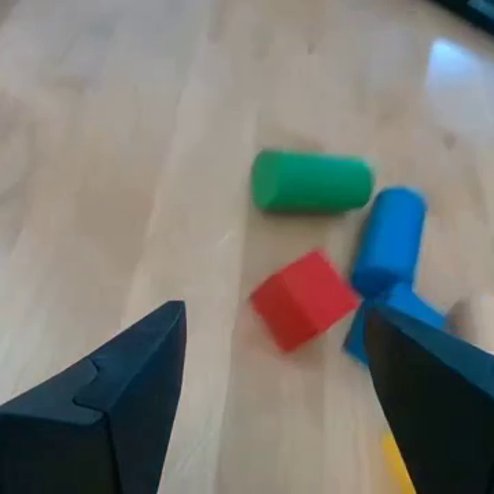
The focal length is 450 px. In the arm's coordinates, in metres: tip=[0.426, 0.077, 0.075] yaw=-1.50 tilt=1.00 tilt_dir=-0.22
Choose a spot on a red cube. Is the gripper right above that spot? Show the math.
Red cube: at (305, 297)
Going straight down, the gripper lands at: (178, 407)
Offset right in the image ≈ 0.041 m
Offset up in the image ≈ 0.041 m
Image right, in the arm's axes = (cos(yaw), sin(yaw)) = (cos(-1.50), sin(-1.50)) = (0.071, -0.997)
Image up, in the arm's axes = (-sin(yaw), cos(yaw)) = (0.997, 0.071)
Move = offset right × image right + offset up × image up = 0.041 × (0.071, -0.997) + 0.041 × (0.997, 0.071) = (0.044, -0.038) m
New position = tip + move = (0.426, 0.077) + (0.044, -0.038) = (0.470, 0.039) m
Distance to move = √(0.044² + (-0.038)²) = 0.058 m
Lined up (within 0.02 m)? 0.058 ≥ 0.02, so no
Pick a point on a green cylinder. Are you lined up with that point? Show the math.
Green cylinder: at (305, 183)
Going straight down, the gripper lands at: (178, 407)
Offset right in the image ≈ 0.048 m
Offset up in the image ≈ 0.107 m
Image right, in the arm's axes = (cos(yaw), sin(yaw)) = (cos(-1.50), sin(-1.50)) = (0.071, -0.997)
Image up, in the arm's axes = (-sin(yaw), cos(yaw)) = (0.997, 0.071)
Move = offset right × image right + offset up × image up = 0.048 × (0.071, -0.997) + 0.107 × (0.997, 0.071) = (0.110, -0.040) m
New position = tip + move = (0.426, 0.077) + (0.110, -0.040) = (0.536, 0.037) m
Distance to move = √(0.110² + (-0.040)²) = 0.117 m
Lined up (within 0.02 m)? 0.117 ≥ 0.02, so no
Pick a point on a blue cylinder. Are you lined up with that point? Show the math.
Blue cylinder: at (384, 268)
Going straight down, the gripper lands at: (178, 407)
Offset right in the image ≈ 0.088 m
Offset up in the image ≈ 0.067 m
Image right, in the arm's axes = (cos(yaw), sin(yaw)) = (cos(-1.50), sin(-1.50)) = (0.071, -0.997)
Image up, in the arm's axes = (-sin(yaw), cos(yaw)) = (0.997, 0.071)
Move = offset right × image right + offset up × image up = 0.088 × (0.071, -0.997) + 0.067 × (0.997, 0.071) = (0.073, -0.083) m
New position = tip + move = (0.426, 0.077) + (0.073, -0.083) = (0.499, -0.006) m
Distance to move = √(0.073² + (-0.083)²) = 0.111 m
Lined up (within 0.02 m)? 0.111 ≥ 0.02, so no
